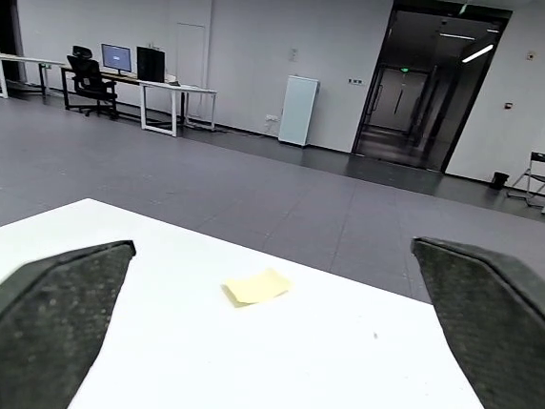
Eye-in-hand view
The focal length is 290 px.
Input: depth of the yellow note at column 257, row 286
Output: ~16.1 inches
